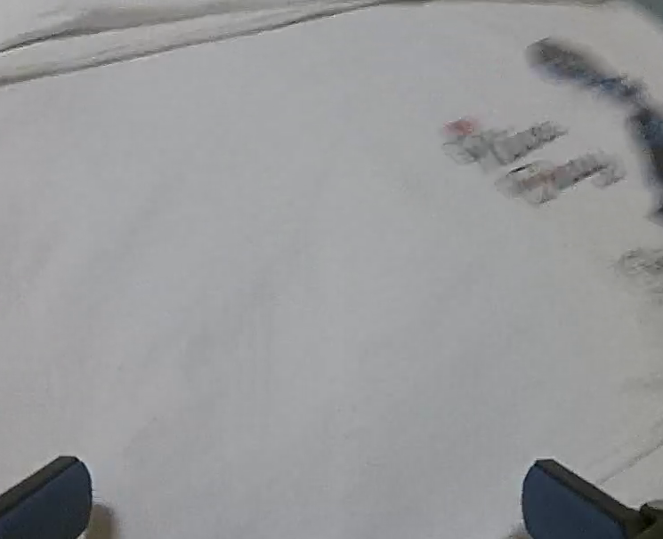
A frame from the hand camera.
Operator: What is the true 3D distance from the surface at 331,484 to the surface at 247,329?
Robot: about 0.056 m
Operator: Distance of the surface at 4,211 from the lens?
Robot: about 0.223 m
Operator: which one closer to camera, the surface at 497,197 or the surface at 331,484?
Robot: the surface at 331,484
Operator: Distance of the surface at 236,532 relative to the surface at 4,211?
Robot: about 0.146 m
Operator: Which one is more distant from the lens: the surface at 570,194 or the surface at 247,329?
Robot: the surface at 570,194
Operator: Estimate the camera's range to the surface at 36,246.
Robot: about 0.214 m
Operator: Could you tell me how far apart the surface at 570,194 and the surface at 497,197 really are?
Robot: about 0.036 m
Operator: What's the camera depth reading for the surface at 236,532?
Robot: about 0.162 m
